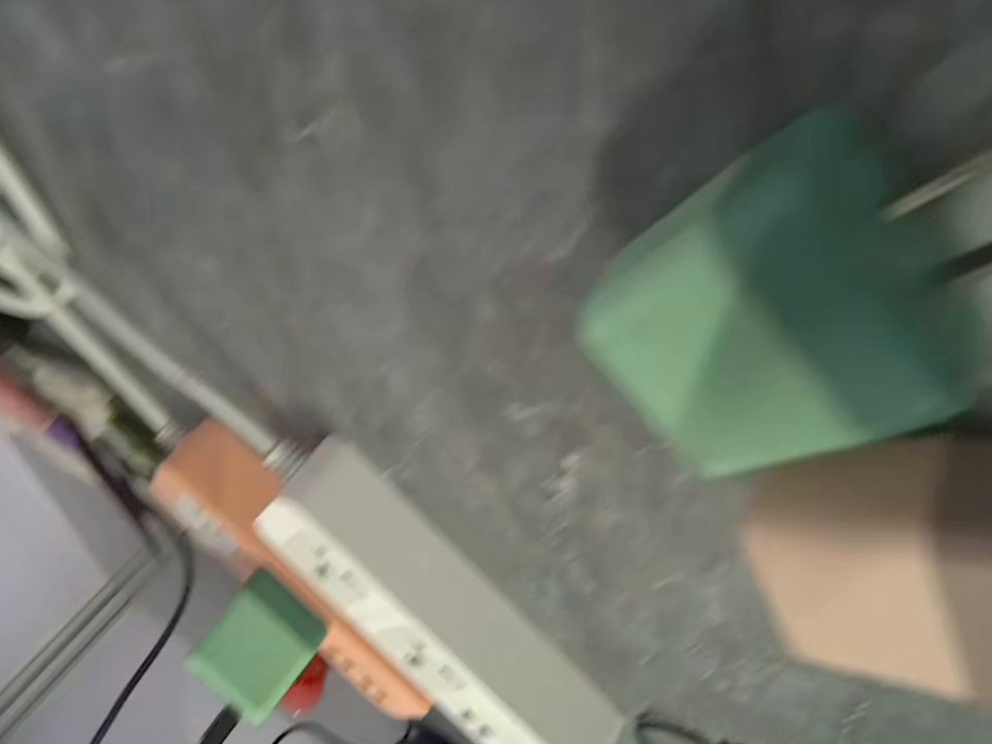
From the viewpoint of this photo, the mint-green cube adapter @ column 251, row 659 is 285mm away.
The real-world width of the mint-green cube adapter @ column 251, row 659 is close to 39mm.
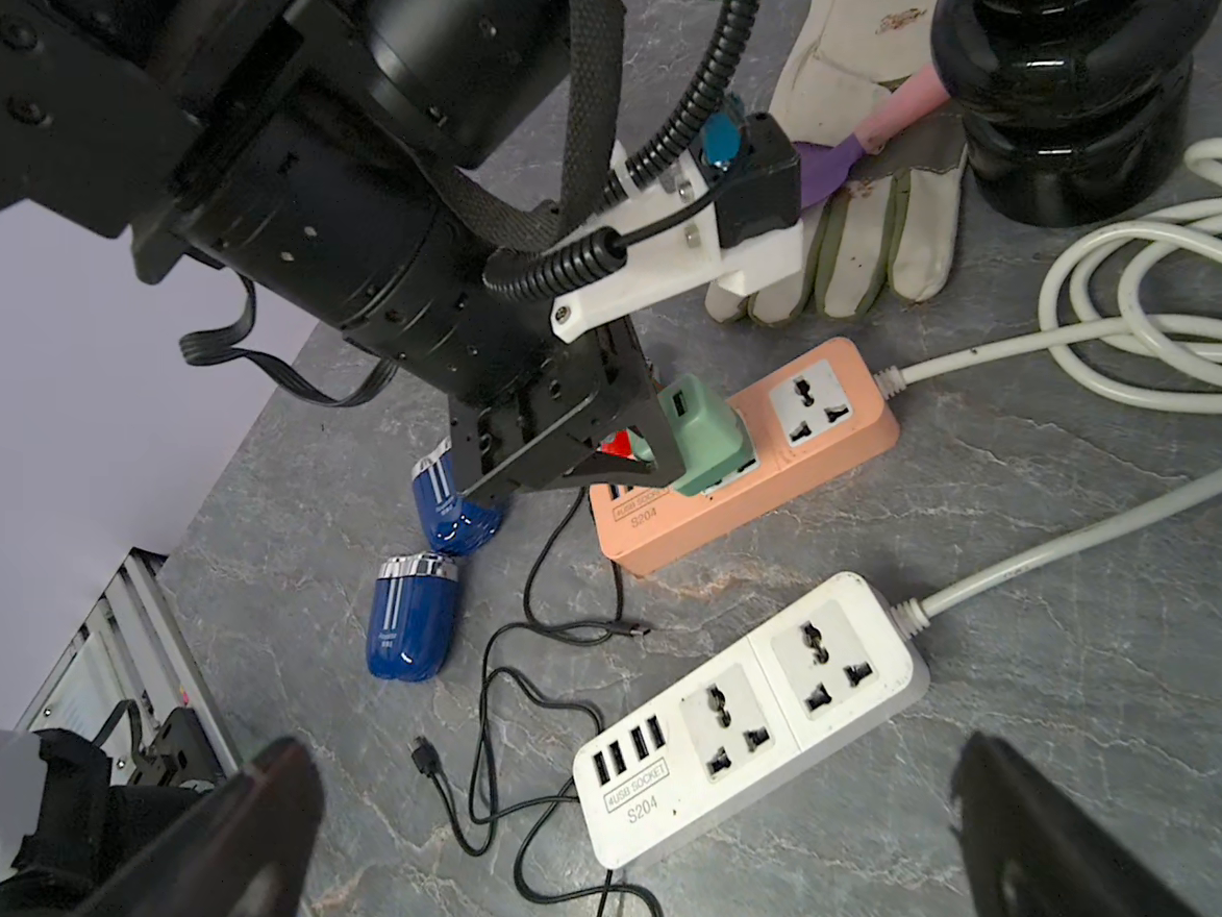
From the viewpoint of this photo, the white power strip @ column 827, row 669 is 288mm away.
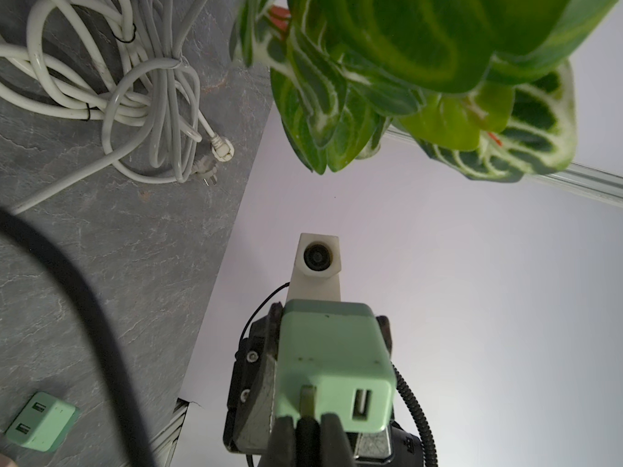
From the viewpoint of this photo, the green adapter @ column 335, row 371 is 97mm away.
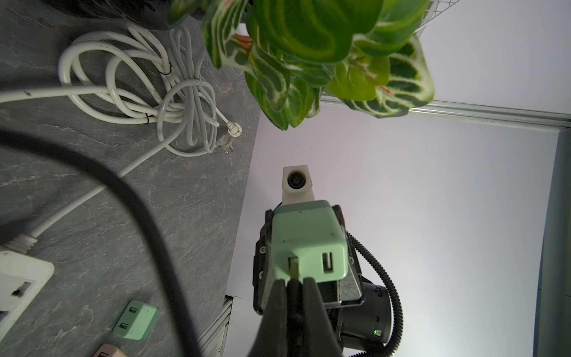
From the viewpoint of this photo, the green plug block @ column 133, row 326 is 277mm away.
